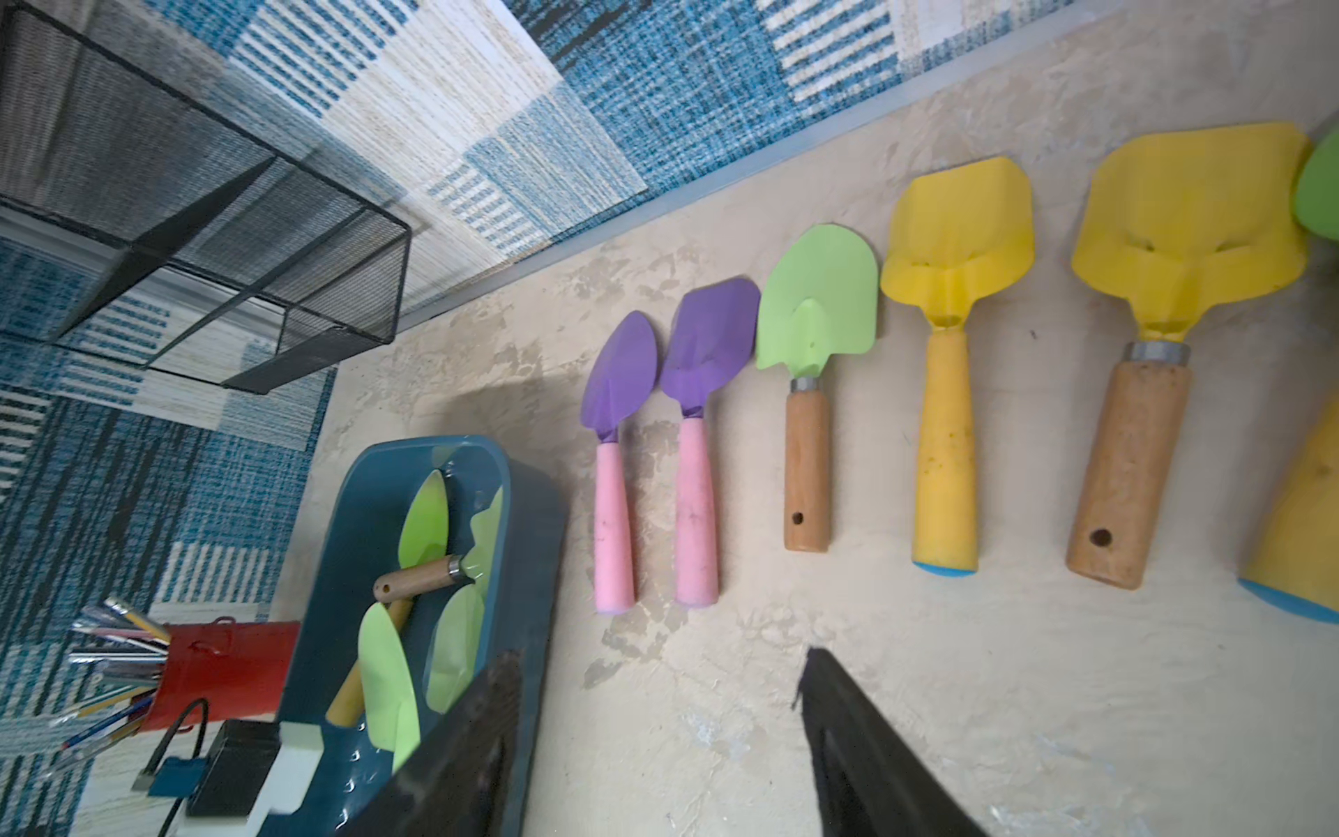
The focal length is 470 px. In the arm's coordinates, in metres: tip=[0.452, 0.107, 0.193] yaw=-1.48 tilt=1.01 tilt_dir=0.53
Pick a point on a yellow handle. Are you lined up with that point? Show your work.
Yellow handle: at (946, 463)
Spot straight below the gripper: (867, 657)
Error right in the image ~ 0.051 m
Error up in the image ~ 0.075 m
Image right, in the arm's axes = (cos(yaw), sin(yaw)) = (cos(-1.48), sin(-1.48)) = (0.091, -0.996)
Image up, in the arm's axes = (-sin(yaw), cos(yaw)) = (0.996, 0.091)
Move = error right * image right + error up * image up = 0.051 * (0.091, -0.996) + 0.075 * (0.996, 0.091) = (0.079, -0.044) m
Goal = tip + move = (0.452, 0.107) + (0.079, -0.044) = (0.531, 0.063) m
Length of the move = sqrt(0.079**2 + (-0.044)**2) = 0.090 m
Lined up (within 0.02 m)? 0.090 >= 0.02, so no
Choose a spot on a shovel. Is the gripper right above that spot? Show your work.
Shovel: at (820, 294)
Spot straight below the gripper: (867, 657)
Error right in the image ~ 0.006 m (measured parallel to the ground, though from here the point appears left of the landing spot)
Error up in the image ~ 0.182 m
Image right, in the arm's axes = (cos(yaw), sin(yaw)) = (cos(-1.48), sin(-1.48)) = (0.091, -0.996)
Image up, in the arm's axes = (-sin(yaw), cos(yaw)) = (0.996, 0.091)
Move = error right * image right + error up * image up = 0.006 * (0.091, -0.996) + 0.182 * (0.996, 0.091) = (0.182, 0.011) m
Goal = tip + move = (0.452, 0.107) + (0.182, 0.011) = (0.634, 0.118) m
Length of the move = sqrt(0.182**2 + 0.011**2) = 0.182 m
Lined up (within 0.02 m)? 0.182 >= 0.02, so no
